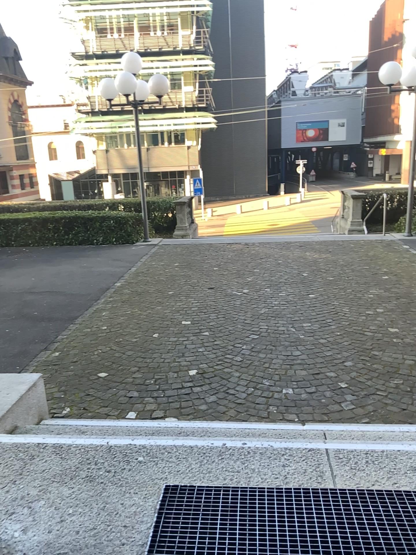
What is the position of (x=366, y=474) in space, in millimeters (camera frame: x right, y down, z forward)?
(750, 958, 2166)

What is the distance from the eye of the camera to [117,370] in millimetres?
4312

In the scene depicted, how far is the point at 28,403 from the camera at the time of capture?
3145 mm

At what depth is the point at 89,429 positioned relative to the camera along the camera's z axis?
8.89ft

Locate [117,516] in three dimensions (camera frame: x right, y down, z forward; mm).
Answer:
(-389, 1057, 1987)

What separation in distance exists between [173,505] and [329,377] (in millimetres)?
2352

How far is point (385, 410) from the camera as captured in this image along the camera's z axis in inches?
135

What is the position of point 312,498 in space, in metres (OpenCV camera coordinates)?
(0.46, 1.00, 2.02)

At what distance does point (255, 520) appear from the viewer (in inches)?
75.4

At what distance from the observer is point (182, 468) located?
2.29 m

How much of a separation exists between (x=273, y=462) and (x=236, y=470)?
198mm

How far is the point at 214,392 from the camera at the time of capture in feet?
12.6

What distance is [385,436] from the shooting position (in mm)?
2514

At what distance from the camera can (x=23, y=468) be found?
2.34m

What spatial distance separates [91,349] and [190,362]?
113 cm

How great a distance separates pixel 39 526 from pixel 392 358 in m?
3.42
